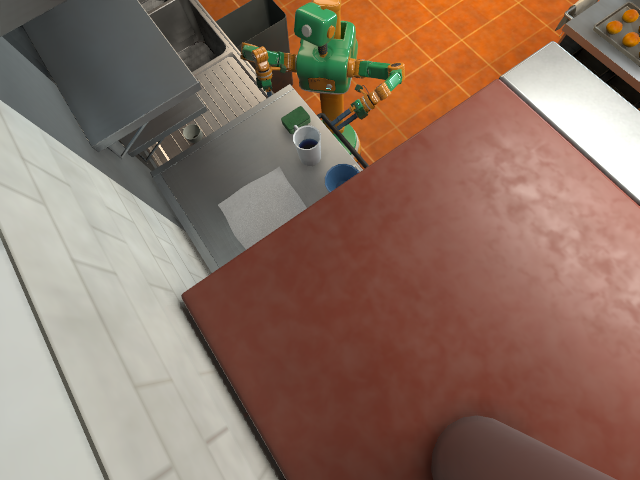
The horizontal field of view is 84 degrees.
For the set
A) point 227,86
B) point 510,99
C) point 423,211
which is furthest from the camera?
point 227,86

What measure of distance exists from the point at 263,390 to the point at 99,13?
114.1 cm

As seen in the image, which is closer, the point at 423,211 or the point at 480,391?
the point at 480,391

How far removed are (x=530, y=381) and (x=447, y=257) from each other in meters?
0.271

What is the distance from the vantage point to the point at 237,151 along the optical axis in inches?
52.08

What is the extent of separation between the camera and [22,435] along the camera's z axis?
274mm

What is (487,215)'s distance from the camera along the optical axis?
2.471ft

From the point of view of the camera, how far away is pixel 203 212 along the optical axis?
1.261 metres

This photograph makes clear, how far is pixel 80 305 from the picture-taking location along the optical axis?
0.438m

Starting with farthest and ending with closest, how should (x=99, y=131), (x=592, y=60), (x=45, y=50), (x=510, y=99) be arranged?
(x=592, y=60), (x=45, y=50), (x=99, y=131), (x=510, y=99)

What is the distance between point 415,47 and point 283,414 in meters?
3.023

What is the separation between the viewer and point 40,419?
0.296m

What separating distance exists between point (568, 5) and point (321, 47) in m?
2.609

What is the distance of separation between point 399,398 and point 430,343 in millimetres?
119

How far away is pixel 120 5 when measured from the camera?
102.9cm

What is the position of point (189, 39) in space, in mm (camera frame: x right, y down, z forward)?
(-813, -1250, 2199)

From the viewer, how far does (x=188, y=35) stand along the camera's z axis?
2176mm

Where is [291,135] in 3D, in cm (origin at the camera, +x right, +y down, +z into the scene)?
(-10.7, -39.3, 132.7)

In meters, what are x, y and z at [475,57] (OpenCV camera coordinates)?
(1.234, -1.448, 2.800)

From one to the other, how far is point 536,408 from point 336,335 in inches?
15.16

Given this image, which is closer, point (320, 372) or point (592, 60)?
point (320, 372)

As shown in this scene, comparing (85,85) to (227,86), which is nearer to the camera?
(85,85)

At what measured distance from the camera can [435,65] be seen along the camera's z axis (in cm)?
280.4
